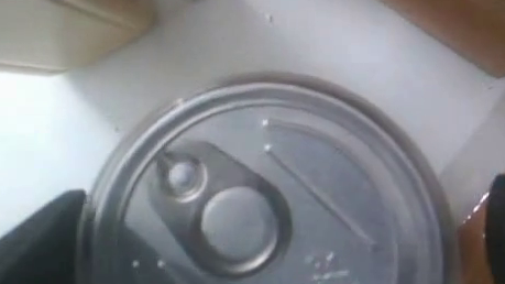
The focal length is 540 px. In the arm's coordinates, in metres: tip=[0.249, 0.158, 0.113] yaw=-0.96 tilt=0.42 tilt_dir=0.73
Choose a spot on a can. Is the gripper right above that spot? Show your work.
Can: at (260, 226)
Where the gripper would land: (276, 234)
Gap right in the image ≈ -0.003 m
Gap up in the image ≈ 0.005 m
Image right, in the arm's axes = (cos(yaw), sin(yaw)) = (cos(-0.96), sin(-0.96)) = (0.574, -0.819)
Image up, in the arm's axes = (-sin(yaw), cos(yaw)) = (0.819, 0.574)
Move = gap right * image right + gap up * image up = -0.003 * (0.574, -0.819) + 0.005 * (0.819, 0.574) = (0.002, 0.005) m
Goal = tip + move = (0.249, 0.158) + (0.002, 0.005) = (0.251, 0.163) m
Distance to move = sqrt(0.002^2 + 0.005^2) = 0.005 m
Lined up (within 0.02 m)? 0.005 < 0.02, so yes
